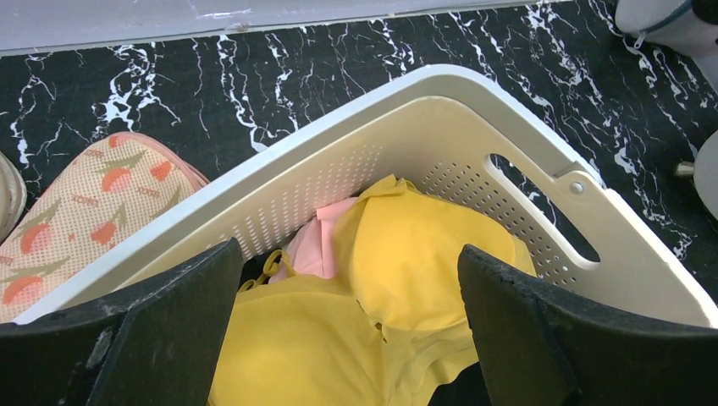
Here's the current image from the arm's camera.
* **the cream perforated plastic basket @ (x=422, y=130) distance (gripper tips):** 175 mm
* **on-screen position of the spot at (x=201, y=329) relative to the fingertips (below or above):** below
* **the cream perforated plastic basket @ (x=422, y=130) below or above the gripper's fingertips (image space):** above
